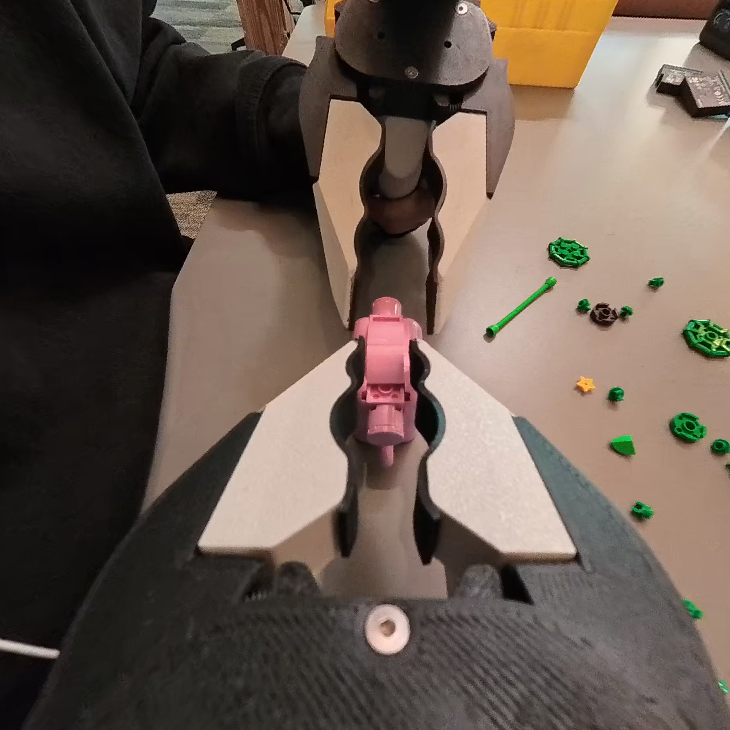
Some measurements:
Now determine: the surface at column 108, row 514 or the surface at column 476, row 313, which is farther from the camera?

the surface at column 476, row 313

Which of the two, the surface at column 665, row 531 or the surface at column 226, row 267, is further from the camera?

the surface at column 226, row 267

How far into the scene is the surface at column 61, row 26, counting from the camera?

188 mm

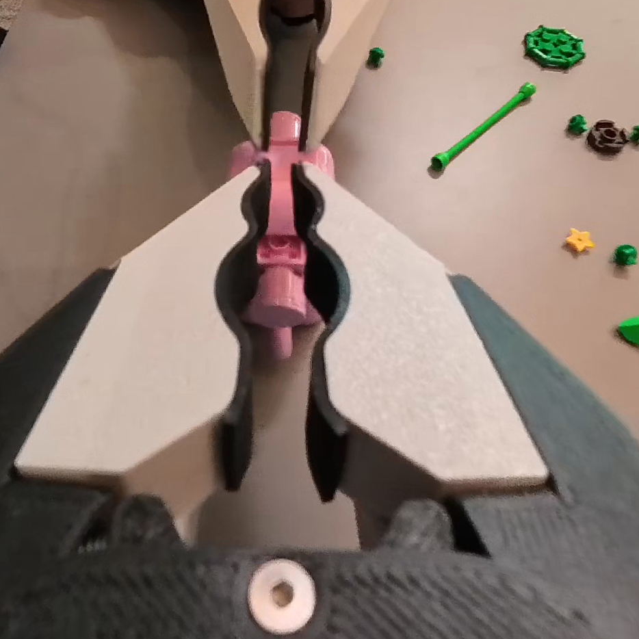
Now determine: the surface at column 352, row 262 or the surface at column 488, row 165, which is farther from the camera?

the surface at column 488, row 165

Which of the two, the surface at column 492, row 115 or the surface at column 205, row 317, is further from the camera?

the surface at column 492, row 115

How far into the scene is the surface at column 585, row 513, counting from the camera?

67 mm

